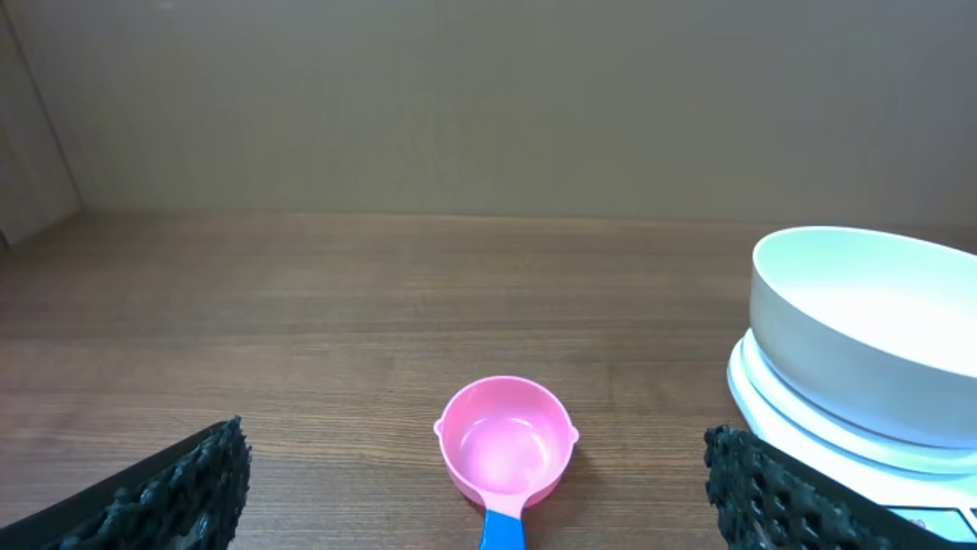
1. If the goal is to get the white bowl located at 863,297 nearer the photo's vertical midline, should I tap its right or left side?
Right.
2. To approach the white bowl located at 863,297, should a gripper at the image's centre head left or right in the picture?
Right.
